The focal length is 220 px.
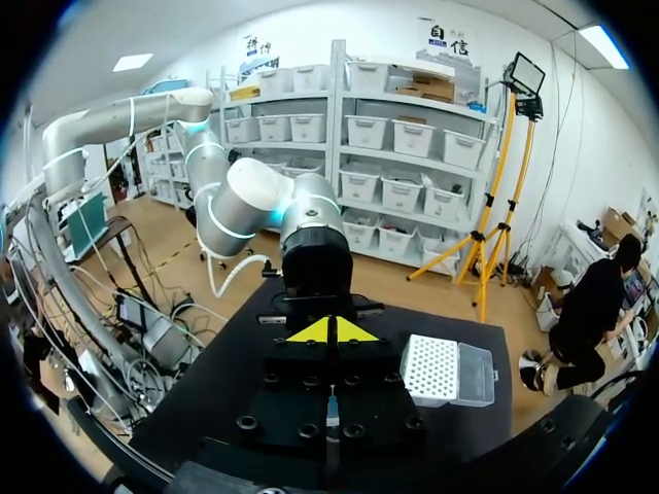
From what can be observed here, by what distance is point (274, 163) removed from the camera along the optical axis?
5.774 feet

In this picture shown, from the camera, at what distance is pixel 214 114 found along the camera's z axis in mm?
1845

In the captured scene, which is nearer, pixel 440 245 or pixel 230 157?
pixel 230 157

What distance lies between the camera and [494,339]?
0.40 m

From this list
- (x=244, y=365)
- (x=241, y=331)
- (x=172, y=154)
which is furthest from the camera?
(x=172, y=154)

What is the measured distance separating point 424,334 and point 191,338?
1280 millimetres

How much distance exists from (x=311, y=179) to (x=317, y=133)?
132.2 centimetres

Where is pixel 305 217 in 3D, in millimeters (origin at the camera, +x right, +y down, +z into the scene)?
(-37, -30, 284)

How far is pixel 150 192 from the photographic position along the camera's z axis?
304.0cm

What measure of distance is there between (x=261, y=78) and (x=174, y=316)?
6.561 feet

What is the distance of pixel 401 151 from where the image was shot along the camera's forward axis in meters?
1.37

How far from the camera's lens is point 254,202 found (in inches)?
11.22

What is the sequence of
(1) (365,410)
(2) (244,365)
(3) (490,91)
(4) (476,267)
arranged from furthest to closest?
(4) (476,267) → (3) (490,91) → (2) (244,365) → (1) (365,410)

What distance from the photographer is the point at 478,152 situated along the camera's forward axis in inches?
44.21

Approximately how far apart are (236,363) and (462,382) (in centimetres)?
45.9

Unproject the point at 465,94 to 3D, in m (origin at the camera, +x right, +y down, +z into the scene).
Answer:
(1.134, -1.252, 1.284)

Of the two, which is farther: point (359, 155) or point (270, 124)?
point (359, 155)

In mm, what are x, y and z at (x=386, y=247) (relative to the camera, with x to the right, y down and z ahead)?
(445, 59, 1786)

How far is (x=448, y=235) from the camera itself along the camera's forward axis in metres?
1.76

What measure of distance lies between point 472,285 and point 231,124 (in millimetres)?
2631

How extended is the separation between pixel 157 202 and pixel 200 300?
3.11 meters

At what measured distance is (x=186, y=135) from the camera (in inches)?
16.20

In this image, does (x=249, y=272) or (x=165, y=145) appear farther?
(x=165, y=145)
